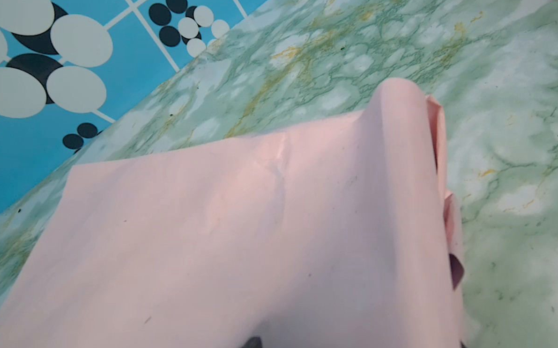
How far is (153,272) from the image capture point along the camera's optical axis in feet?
0.463

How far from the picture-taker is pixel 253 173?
0.460ft

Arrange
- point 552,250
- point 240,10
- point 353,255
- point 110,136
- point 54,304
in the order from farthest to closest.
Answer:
point 240,10
point 110,136
point 54,304
point 552,250
point 353,255

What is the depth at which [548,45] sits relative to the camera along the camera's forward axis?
179 mm

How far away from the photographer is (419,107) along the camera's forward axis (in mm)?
98

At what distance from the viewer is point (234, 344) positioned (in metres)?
0.109

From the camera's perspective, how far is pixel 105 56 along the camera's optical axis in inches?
17.72

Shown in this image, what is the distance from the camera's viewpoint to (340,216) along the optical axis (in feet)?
0.346

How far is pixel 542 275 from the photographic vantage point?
0.400ft

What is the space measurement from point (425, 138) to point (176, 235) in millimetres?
108

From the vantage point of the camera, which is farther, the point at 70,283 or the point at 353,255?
the point at 70,283

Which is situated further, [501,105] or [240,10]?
[240,10]

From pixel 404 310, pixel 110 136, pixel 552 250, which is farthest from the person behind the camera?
pixel 110 136

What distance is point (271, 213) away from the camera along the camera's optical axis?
0.419 ft

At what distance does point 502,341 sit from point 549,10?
0.722ft

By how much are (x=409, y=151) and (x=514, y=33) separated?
0.193 meters

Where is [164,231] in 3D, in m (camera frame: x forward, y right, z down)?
(0.149, -0.046, 0.023)

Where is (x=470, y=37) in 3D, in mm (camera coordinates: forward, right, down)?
(218, 148, -100)

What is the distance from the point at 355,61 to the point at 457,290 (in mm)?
202

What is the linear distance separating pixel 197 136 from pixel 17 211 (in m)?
0.242

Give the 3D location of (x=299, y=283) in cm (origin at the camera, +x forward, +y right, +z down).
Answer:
(10.5, 0.8, 3.4)

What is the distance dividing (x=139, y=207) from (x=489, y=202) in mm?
175
